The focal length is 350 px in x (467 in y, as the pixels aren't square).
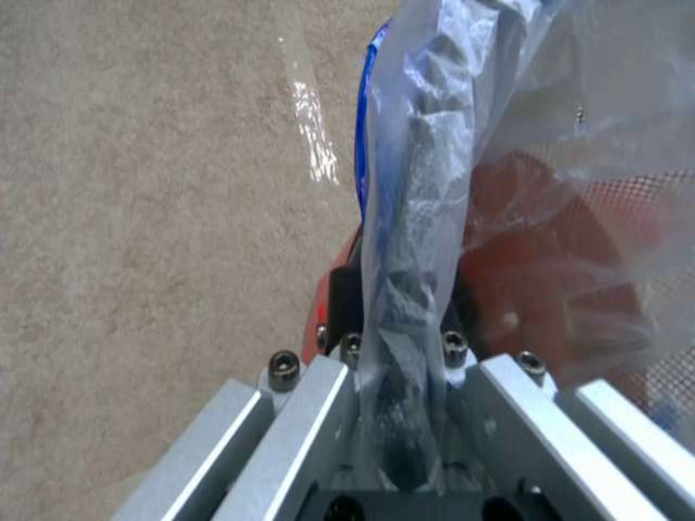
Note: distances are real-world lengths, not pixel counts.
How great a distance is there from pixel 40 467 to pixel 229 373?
0.18 m

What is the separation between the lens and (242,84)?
49.3 cm

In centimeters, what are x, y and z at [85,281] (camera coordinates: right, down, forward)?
(-28.3, 1.7, 37.9)

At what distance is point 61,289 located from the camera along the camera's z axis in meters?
0.37

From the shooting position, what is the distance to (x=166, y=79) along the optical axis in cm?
47.0

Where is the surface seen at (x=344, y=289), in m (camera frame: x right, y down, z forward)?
(-0.001, 0.008, 0.122)

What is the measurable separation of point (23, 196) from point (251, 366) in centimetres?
29.1

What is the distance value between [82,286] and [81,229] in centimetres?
5.2

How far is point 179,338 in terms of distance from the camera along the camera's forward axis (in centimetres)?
38.3

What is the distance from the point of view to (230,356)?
389 mm

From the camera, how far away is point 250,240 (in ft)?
1.42

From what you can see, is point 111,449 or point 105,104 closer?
point 111,449

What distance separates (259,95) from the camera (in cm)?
49.4

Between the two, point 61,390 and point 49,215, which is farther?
point 49,215

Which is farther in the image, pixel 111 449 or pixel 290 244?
pixel 290 244

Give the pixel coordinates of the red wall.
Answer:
(550, 267)

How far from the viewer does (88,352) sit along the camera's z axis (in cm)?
36.0

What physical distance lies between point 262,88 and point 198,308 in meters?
0.25
